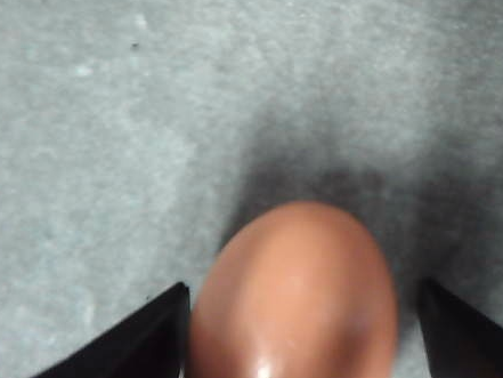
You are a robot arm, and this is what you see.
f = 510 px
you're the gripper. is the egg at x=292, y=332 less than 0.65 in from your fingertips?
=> no
